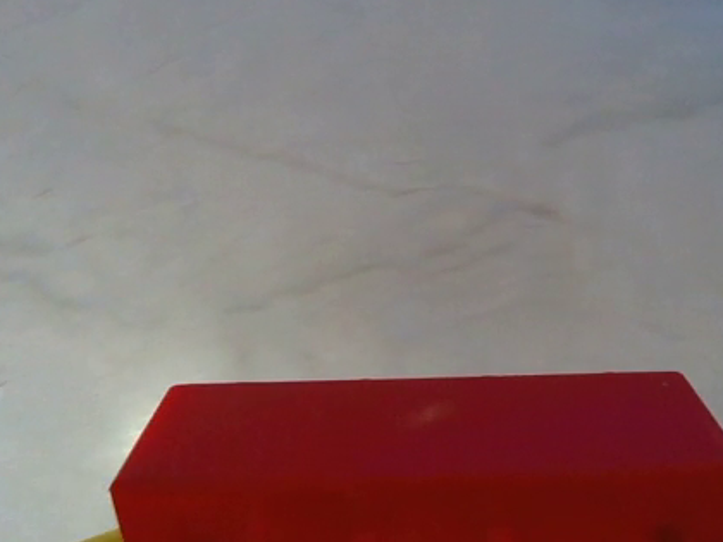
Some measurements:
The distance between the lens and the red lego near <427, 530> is 7 centimetres.
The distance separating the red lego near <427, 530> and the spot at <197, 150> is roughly 13 centimetres.
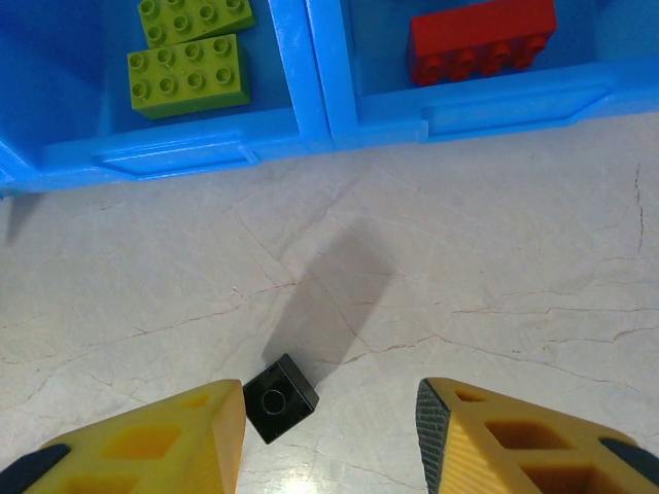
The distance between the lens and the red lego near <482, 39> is 18 centimetres.
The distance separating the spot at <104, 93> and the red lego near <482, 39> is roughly 21 centimetres.
